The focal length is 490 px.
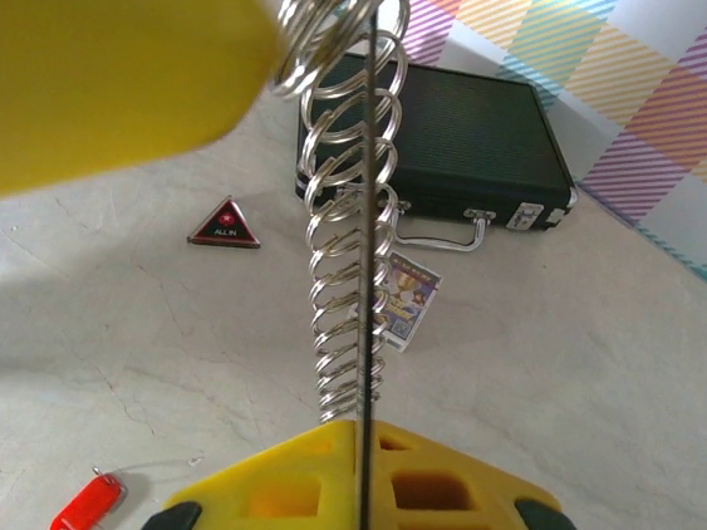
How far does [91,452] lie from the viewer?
353 mm

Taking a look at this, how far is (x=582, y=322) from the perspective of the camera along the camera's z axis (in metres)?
0.511

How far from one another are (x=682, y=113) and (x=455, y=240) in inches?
11.29

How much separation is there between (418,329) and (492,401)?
91 millimetres

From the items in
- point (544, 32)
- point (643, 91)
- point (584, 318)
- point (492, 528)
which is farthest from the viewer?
point (544, 32)

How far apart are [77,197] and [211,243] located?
14.1cm

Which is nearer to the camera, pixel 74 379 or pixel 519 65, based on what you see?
pixel 74 379

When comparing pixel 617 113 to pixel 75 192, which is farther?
pixel 617 113

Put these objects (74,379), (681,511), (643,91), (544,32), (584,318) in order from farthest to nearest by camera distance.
1. (544,32)
2. (643,91)
3. (584,318)
4. (681,511)
5. (74,379)

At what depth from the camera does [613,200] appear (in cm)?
64.3

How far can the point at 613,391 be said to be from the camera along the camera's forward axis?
0.471 meters

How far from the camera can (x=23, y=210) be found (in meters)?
0.456

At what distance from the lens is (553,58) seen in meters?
0.603

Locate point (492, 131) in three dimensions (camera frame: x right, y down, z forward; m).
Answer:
(0.157, -0.151, 0.556)

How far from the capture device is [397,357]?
0.445 meters

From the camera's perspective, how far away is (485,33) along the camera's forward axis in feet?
2.117

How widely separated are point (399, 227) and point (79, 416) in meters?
0.338

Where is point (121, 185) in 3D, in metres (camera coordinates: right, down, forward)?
(-0.235, -0.081, 0.494)

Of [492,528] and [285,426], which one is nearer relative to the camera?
[492,528]

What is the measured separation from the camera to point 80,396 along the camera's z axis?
373 mm

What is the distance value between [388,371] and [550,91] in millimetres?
429

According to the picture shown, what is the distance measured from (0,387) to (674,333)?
631 millimetres

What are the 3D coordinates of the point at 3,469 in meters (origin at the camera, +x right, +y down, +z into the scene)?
(-0.243, 0.142, 0.336)
